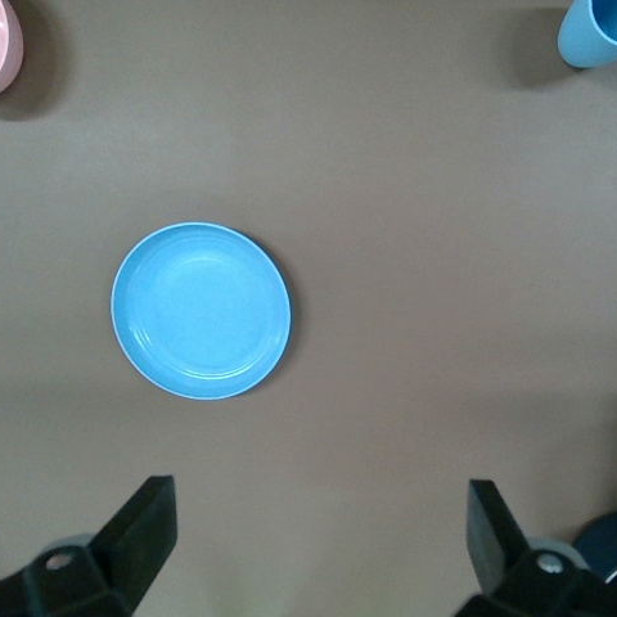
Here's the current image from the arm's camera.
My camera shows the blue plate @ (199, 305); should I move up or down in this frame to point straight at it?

up

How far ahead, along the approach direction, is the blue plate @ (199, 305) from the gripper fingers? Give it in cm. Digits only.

40.3

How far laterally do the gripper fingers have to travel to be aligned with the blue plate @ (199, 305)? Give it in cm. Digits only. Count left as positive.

+16.5

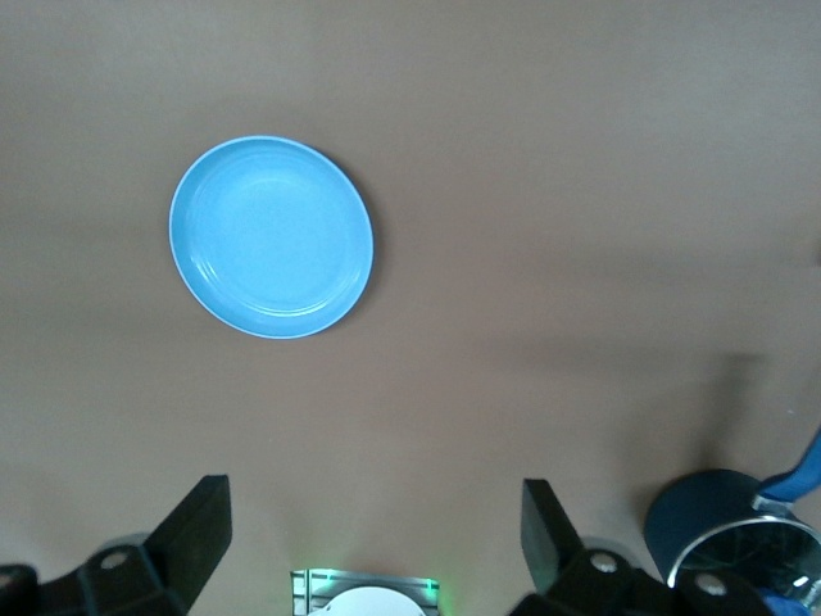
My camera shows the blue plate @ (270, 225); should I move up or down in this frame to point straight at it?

up

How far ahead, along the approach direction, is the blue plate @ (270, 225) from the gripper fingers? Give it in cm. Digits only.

34.1

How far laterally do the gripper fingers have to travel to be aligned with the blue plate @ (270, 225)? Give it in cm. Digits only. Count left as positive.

+12.8

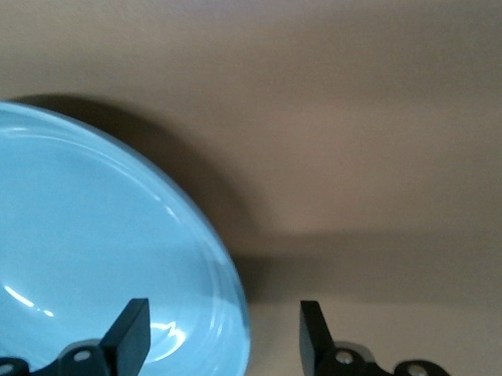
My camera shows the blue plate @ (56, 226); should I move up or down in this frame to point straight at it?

up

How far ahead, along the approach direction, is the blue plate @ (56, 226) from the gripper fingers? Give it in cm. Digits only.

2.7

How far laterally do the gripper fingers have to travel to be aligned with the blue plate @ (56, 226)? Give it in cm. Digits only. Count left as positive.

+8.3

